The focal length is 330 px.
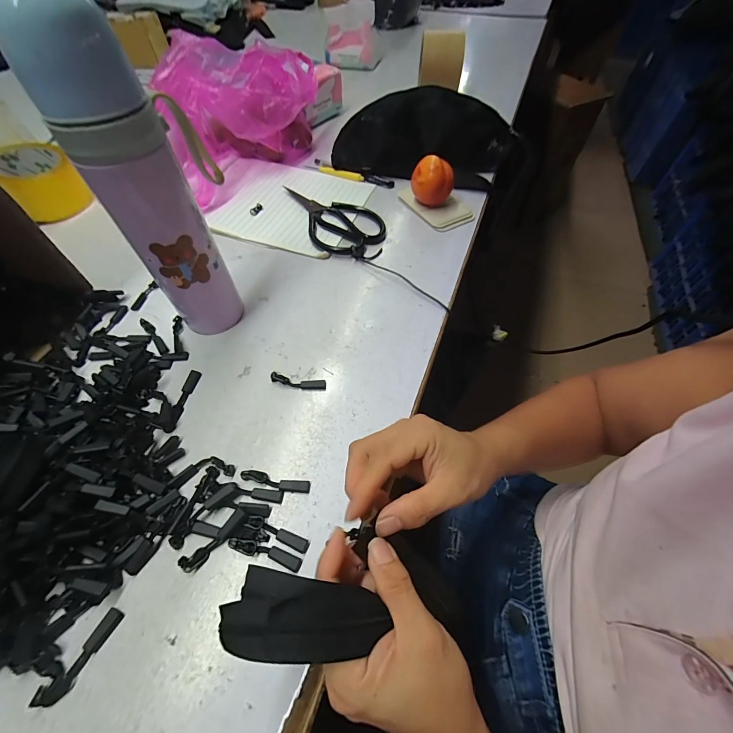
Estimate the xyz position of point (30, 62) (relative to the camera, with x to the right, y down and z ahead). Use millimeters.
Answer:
(-178, -161, 175)

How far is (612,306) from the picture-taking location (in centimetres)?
151.4

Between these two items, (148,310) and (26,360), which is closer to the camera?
(26,360)

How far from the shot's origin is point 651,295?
1479mm

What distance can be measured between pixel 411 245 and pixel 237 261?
22.4 centimetres

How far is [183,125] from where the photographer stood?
267mm

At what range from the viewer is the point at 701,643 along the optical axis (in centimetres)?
16.0

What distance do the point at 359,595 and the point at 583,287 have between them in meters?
1.860

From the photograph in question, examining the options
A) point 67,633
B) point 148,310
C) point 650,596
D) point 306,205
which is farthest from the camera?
point 306,205

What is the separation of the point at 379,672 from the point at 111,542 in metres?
0.212

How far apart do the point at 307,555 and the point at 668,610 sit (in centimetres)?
21.4

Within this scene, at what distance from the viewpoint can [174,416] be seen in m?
0.301

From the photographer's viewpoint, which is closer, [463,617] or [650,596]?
[650,596]

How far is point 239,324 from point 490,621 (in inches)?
14.76

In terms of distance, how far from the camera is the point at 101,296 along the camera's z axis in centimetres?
37.3

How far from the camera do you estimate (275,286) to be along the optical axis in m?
0.396

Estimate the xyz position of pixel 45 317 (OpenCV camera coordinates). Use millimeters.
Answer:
(-345, -53, 355)

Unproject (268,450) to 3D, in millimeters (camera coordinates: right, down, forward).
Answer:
(-85, 73, 286)

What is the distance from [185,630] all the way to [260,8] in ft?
5.362

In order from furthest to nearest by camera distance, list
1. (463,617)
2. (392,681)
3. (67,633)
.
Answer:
1. (463,617)
2. (67,633)
3. (392,681)

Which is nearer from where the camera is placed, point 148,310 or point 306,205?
point 148,310

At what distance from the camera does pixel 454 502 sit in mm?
207

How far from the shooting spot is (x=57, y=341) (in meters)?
0.340
